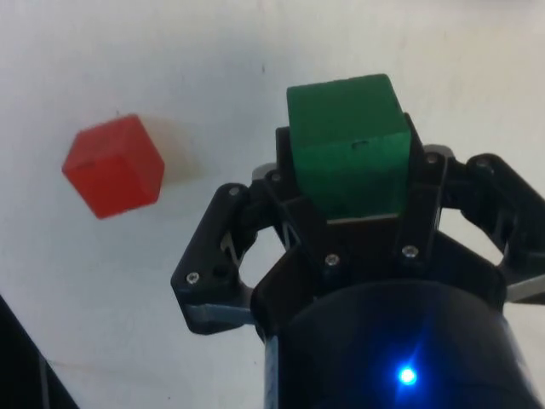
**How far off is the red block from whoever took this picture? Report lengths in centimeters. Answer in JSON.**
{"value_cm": 35.6}

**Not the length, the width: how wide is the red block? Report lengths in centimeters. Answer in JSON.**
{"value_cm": 6.8}

